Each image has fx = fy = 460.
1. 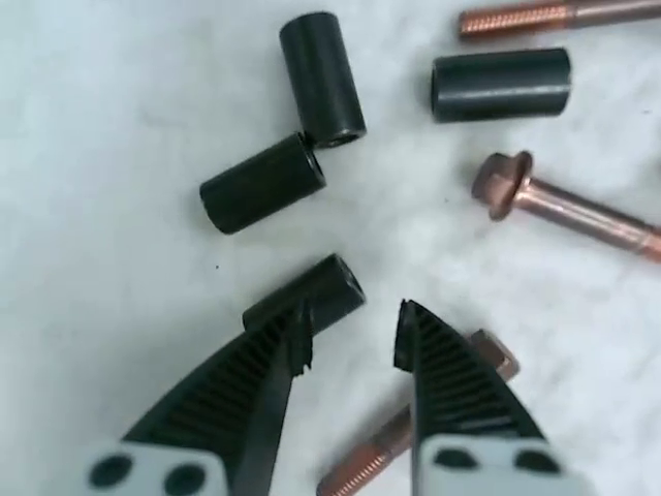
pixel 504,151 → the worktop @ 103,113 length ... 12 centimeters
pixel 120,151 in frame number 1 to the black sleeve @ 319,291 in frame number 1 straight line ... 8 centimeters
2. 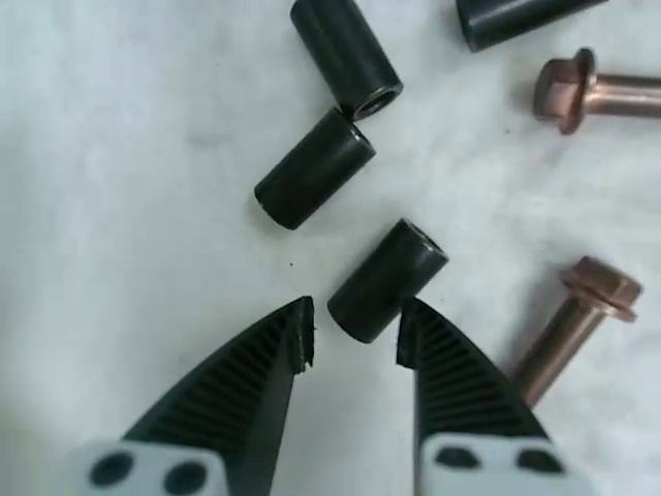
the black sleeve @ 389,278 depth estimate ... 13 centimeters
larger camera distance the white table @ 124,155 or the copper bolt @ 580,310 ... The white table
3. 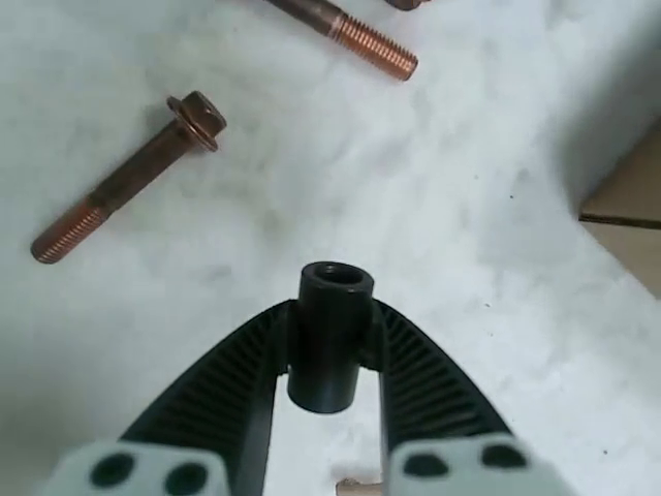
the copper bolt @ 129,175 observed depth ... 14 centimeters
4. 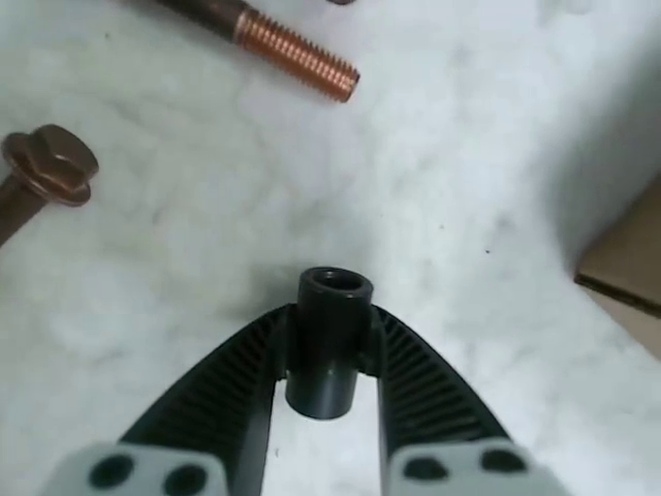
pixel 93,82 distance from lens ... 11 centimeters
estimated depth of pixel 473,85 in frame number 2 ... 13 centimeters
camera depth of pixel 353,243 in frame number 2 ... 14 centimeters
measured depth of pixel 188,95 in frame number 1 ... 15 centimeters
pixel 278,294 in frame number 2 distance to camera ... 15 centimeters
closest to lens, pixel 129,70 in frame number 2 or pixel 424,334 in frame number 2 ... Pixel 424,334 in frame number 2
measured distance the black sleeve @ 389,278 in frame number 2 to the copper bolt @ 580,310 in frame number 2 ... 5 centimeters
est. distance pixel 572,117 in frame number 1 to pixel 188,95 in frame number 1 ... 11 centimeters
